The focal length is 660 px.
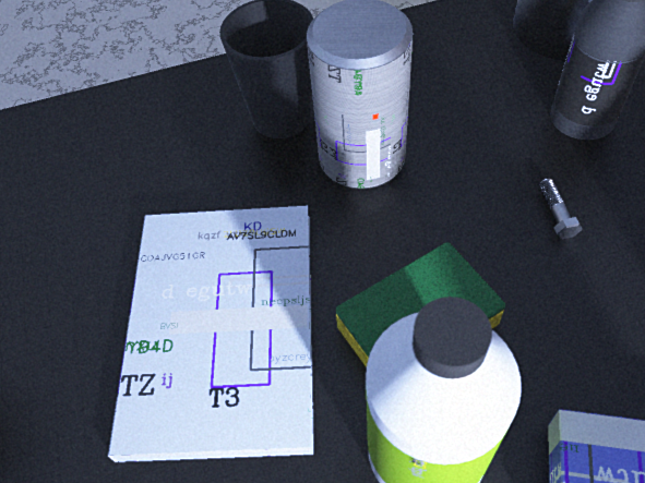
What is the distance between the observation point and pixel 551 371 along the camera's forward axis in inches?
15.97

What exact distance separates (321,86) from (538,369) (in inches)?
8.75

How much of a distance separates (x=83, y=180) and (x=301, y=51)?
0.20 m

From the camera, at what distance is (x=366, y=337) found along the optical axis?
1.305 feet

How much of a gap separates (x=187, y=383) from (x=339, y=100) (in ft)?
0.66

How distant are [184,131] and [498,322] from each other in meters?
0.29

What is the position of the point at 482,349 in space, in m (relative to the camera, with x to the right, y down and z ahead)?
(0.061, 0.041, 0.252)

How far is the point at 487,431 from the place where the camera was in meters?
0.28

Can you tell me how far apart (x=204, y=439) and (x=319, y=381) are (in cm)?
7.8

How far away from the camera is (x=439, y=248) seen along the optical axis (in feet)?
1.41

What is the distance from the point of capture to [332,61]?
1.309 ft

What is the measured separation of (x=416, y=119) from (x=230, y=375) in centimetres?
25.7

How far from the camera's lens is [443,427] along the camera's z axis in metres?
0.27

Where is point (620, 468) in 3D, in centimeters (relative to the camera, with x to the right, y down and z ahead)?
(15.5, 11.8, 34.4)

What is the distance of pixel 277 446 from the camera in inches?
14.84

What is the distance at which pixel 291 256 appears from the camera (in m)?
0.45

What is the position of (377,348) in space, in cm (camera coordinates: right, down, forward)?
(2.5, 4.9, 30.2)

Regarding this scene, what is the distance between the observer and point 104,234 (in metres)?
0.49
